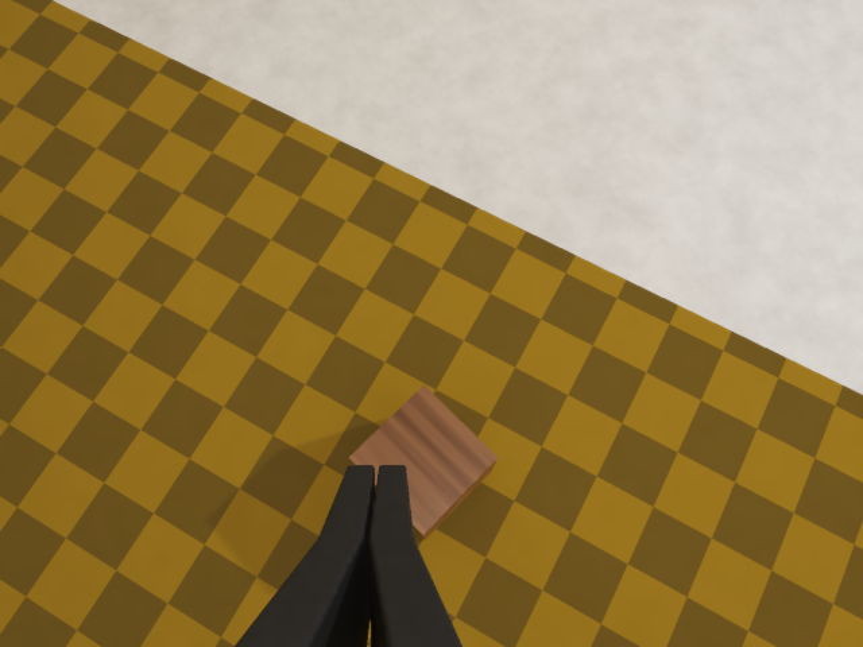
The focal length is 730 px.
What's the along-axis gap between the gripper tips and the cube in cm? 5.8 centimetres
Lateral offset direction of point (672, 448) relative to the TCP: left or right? right
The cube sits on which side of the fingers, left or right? right
